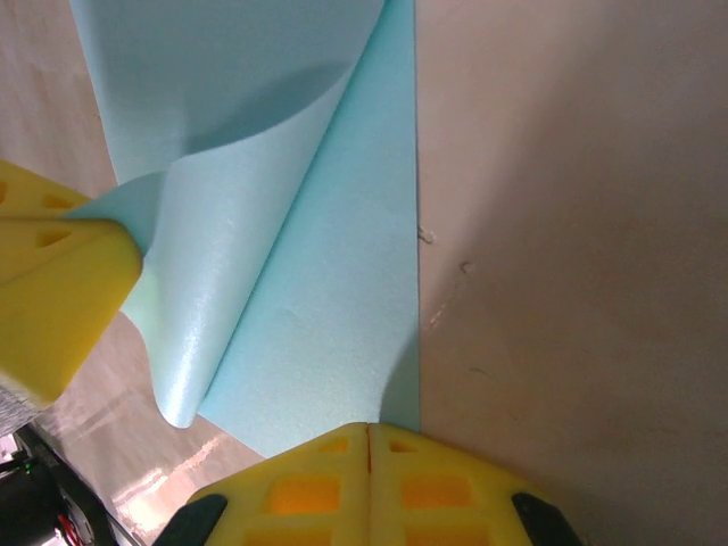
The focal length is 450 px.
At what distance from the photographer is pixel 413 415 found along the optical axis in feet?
0.277

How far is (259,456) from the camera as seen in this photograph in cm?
13.0

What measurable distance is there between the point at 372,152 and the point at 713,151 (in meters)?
0.044

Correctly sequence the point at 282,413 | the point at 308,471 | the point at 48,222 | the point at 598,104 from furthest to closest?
the point at 282,413 → the point at 48,222 → the point at 308,471 → the point at 598,104

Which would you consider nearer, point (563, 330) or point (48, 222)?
point (563, 330)

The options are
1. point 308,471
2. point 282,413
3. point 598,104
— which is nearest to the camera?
point 598,104

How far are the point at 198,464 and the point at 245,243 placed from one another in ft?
0.371

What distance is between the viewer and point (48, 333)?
8.8 centimetres

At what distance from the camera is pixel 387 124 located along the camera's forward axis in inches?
2.70

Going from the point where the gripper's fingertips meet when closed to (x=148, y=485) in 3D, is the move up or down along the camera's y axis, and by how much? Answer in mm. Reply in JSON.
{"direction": "down", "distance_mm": 65}

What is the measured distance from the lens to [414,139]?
66 millimetres

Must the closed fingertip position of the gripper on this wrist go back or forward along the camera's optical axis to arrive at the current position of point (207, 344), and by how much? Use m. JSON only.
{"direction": "forward", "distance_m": 0.019}

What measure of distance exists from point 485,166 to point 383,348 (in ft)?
0.127

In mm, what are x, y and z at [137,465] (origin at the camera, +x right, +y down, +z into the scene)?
(-111, 92, 217)

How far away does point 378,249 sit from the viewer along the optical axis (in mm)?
77

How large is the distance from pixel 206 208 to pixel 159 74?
41mm

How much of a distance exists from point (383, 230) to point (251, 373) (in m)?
0.063

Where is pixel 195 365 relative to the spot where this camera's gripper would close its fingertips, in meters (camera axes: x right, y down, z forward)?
(-0.046, -0.012, 0.026)

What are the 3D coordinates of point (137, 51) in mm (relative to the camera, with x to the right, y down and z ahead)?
(-54, -54, 105)

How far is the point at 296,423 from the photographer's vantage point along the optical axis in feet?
0.366

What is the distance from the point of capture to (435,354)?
0.077 metres

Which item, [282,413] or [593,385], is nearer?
[593,385]

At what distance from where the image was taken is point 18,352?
0.272ft

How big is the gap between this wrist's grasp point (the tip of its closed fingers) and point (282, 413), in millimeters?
30

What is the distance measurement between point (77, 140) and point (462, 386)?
0.473ft

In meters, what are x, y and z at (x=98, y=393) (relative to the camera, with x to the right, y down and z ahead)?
(-0.133, 0.058, 0.222)
